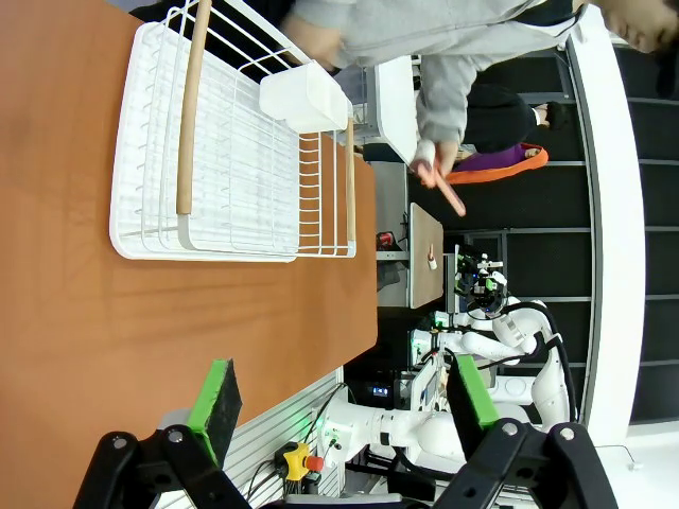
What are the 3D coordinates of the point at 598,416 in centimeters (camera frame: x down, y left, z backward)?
(151.9, -252.7, -292.4)

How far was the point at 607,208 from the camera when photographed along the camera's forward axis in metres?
2.921

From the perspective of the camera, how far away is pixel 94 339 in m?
0.343

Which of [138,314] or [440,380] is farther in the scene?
[440,380]

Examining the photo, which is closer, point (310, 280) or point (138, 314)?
point (138, 314)

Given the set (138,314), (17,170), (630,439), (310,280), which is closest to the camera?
(17,170)

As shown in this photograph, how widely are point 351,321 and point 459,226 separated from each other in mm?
2929

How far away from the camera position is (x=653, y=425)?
2.739 m

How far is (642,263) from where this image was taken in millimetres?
2793

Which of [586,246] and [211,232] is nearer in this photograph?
[211,232]

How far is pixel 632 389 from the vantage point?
2800 mm

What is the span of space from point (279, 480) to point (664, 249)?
3.850 metres

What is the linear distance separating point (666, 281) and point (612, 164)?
1.263 meters

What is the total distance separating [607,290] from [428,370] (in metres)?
2.106

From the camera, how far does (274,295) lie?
0.682 metres

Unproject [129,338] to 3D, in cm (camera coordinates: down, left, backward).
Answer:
(9.0, 23.9, -38.9)

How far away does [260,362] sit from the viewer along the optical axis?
0.638 meters

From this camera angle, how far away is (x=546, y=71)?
3.265 metres

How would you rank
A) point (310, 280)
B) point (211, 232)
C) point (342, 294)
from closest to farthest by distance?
point (211, 232)
point (310, 280)
point (342, 294)

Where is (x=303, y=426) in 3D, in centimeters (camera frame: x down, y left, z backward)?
(44.7, 9.5, -96.5)

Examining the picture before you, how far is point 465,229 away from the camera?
3.659 m

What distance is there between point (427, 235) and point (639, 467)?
3043 millimetres

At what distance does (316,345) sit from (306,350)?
0.046m
